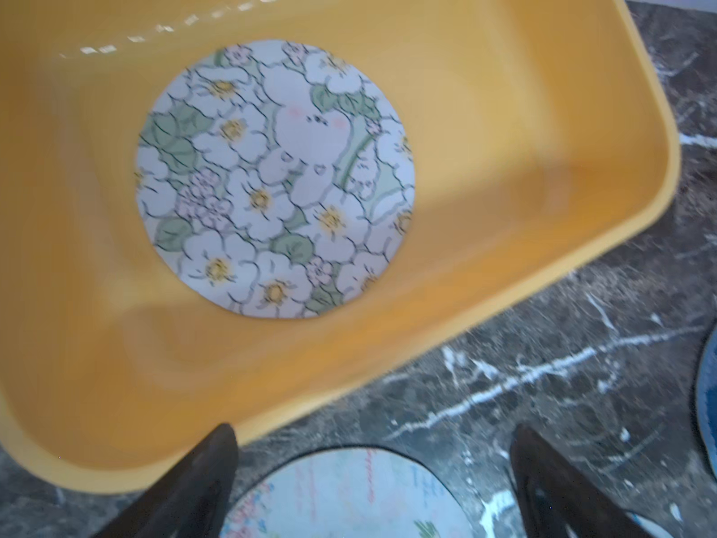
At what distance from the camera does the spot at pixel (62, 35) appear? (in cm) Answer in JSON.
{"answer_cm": 18.1}
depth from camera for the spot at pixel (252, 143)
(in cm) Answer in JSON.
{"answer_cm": 20.1}
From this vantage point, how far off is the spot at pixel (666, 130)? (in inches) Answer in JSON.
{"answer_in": 6.4}
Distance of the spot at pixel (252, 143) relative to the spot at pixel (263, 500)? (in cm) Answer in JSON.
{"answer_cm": 21.1}
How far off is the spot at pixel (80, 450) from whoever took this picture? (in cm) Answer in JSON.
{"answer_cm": 12.4}
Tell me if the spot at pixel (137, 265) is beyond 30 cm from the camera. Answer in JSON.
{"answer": false}
